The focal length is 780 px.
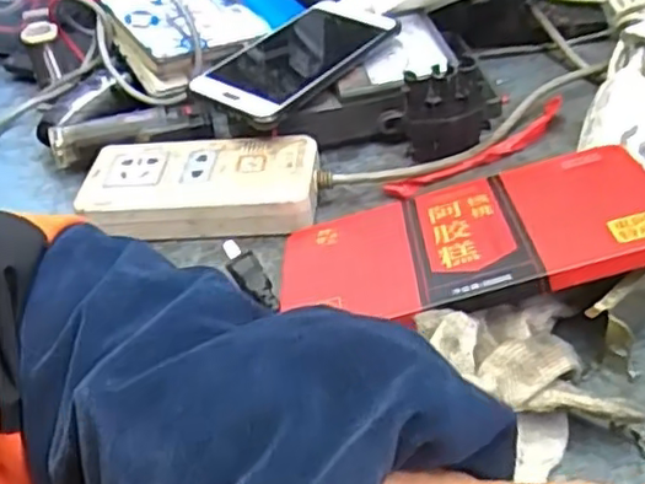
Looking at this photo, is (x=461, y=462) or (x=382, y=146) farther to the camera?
(x=382, y=146)

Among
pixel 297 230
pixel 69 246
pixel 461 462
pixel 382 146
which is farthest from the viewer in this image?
pixel 382 146

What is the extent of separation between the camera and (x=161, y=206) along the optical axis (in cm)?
49.2

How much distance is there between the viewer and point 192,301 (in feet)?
0.918

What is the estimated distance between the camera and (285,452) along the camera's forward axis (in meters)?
0.204

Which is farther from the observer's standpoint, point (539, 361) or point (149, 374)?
point (539, 361)

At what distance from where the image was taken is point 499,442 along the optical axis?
226 millimetres

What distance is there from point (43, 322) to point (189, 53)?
0.348 meters

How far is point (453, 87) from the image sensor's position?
1.612 feet

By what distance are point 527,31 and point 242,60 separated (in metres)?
0.246

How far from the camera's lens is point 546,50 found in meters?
0.626

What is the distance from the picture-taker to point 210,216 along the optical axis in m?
0.483

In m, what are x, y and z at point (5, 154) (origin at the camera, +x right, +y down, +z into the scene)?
(-0.249, -0.069, 0.623)

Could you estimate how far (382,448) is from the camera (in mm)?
190

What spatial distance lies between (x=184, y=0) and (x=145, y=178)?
20.6 cm

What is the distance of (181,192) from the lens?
493 mm

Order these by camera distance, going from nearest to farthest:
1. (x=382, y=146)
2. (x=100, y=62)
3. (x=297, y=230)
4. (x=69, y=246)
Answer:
(x=69, y=246), (x=297, y=230), (x=382, y=146), (x=100, y=62)

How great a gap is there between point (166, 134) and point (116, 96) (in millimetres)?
81

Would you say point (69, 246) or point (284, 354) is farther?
point (69, 246)

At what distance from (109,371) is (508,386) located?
17.3 centimetres

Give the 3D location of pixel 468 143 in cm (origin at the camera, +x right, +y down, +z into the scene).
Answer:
(9.7, -6.6, 51.5)

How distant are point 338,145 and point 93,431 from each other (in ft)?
1.157

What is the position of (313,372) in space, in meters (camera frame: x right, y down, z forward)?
(-0.002, 0.037, 0.218)
